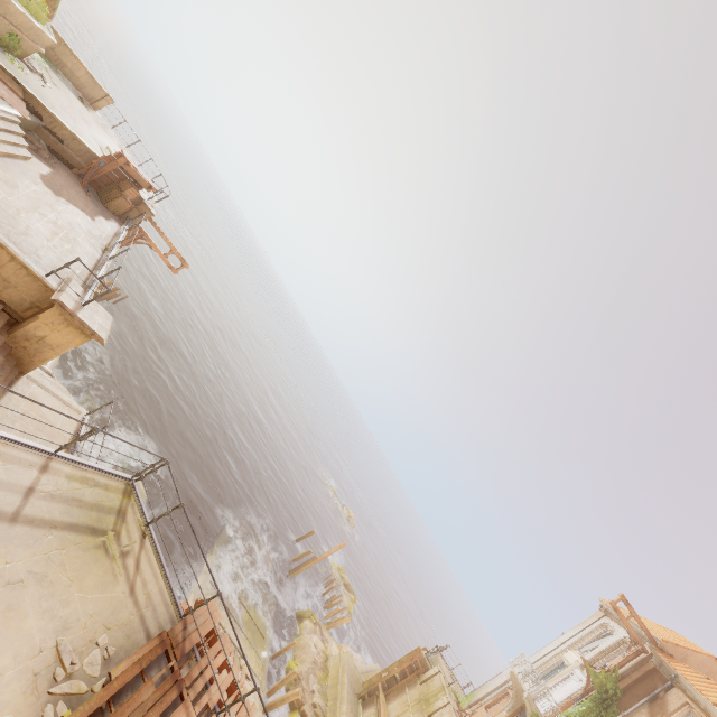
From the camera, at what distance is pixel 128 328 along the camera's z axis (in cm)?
3045

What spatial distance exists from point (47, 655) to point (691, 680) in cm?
2939

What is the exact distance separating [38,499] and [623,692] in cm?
3025

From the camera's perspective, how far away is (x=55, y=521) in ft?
21.6

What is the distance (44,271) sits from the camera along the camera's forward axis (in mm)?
9430

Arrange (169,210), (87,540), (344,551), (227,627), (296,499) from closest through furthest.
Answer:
(87,540) < (227,627) < (296,499) < (344,551) < (169,210)

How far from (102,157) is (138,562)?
52.3ft

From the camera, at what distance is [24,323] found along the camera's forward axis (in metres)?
9.27

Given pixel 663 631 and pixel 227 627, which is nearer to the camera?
pixel 227 627

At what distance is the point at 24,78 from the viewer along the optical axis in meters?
12.0

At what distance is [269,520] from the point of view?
118ft

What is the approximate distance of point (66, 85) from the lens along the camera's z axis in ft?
53.8

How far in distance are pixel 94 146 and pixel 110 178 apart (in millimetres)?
1280

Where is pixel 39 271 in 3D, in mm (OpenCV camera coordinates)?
(-8203, -2235, 9227)

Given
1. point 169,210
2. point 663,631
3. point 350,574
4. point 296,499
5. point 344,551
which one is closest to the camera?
point 663,631

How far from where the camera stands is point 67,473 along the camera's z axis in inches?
291

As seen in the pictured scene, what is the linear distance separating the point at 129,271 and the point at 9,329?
3290 cm

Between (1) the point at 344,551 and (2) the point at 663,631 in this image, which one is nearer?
(2) the point at 663,631

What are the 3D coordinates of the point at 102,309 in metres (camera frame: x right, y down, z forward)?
(-7.70, -1.47, 10.79)

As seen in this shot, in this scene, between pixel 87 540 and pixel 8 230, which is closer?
pixel 87 540

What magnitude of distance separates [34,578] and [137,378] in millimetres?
24828

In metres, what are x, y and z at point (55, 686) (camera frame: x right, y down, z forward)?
(-4.42, 4.78, 5.23)

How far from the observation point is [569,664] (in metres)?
24.2
